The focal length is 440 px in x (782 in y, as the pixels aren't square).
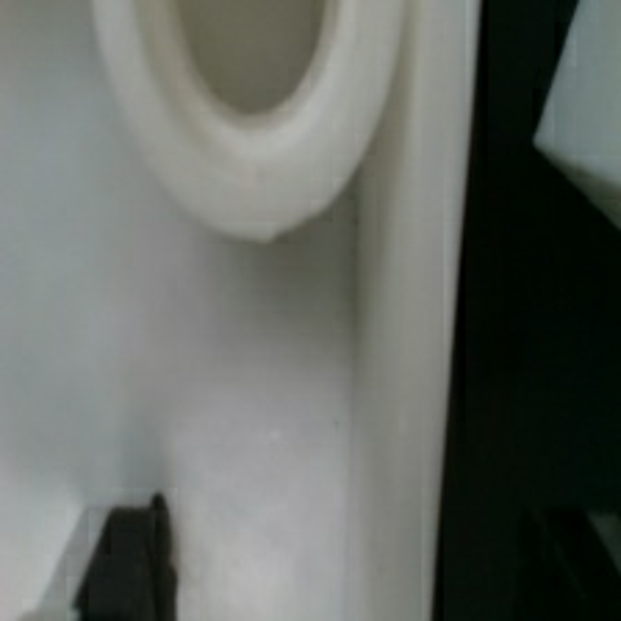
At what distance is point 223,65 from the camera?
0.237 feet

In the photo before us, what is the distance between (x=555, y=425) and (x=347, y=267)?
0.187ft

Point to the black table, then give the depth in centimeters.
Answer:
(541, 306), 9.6 centimeters

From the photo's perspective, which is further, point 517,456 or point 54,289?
point 517,456

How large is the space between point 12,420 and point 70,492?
0.041ft

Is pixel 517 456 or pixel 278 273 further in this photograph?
pixel 517 456

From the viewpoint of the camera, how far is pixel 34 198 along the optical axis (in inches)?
2.84

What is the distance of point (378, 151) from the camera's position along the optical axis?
79mm

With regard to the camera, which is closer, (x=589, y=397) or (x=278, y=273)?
(x=278, y=273)

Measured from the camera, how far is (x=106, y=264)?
3.00 inches

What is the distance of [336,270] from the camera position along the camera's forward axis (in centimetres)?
8.3

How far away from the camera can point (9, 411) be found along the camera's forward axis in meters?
0.078

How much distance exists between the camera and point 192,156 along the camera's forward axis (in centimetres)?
4.9

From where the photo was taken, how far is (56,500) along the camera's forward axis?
0.083 m

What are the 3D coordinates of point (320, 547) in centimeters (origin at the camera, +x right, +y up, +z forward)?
(0.1, -2.9, 9.4)

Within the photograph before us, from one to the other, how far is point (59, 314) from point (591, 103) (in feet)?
0.317

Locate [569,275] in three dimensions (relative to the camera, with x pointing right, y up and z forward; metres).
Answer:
(0.055, 0.004, 0.096)

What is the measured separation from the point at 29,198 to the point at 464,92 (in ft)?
0.256
